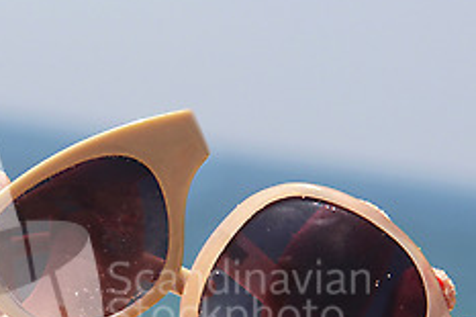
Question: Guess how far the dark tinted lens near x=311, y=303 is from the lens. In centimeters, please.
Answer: 31.1 centimetres

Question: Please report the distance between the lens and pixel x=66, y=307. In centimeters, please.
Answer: 31.7 centimetres

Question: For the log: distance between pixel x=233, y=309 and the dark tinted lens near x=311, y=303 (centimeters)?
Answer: 2.0 centimetres

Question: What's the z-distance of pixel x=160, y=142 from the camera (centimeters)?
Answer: 30.5 centimetres

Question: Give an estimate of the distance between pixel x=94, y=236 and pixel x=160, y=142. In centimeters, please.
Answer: 3.0 centimetres

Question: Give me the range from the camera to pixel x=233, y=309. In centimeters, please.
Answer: 31.2 centimetres

